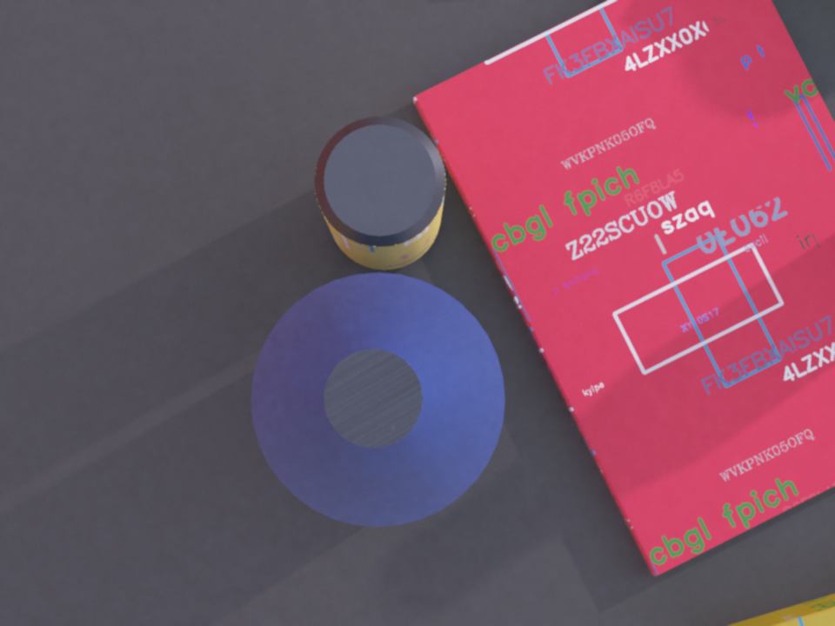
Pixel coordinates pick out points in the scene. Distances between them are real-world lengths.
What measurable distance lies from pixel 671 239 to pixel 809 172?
72 mm

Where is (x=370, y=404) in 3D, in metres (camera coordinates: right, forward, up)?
(-0.014, 0.561, -0.028)

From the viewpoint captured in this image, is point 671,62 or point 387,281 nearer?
point 387,281

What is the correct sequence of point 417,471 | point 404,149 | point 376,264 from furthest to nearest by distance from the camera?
1. point 376,264
2. point 404,149
3. point 417,471

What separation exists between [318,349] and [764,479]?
32.5 centimetres

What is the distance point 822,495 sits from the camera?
2.856 ft

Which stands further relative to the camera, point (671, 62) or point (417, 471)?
point (671, 62)

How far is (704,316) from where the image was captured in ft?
2.826

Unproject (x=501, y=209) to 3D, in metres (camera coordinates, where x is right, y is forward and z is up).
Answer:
(0.039, 0.864, 0.048)

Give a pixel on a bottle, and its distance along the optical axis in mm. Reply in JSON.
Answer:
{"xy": [377, 399], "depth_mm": 561}

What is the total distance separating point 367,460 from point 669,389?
0.976 feet

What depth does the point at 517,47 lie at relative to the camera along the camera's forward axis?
2.846 feet

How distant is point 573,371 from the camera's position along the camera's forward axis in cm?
86.0

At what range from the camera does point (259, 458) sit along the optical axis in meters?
0.871

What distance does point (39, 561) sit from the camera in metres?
0.868

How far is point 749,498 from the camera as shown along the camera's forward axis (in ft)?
2.812

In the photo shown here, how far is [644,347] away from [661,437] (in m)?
0.043

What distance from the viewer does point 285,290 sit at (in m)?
0.875
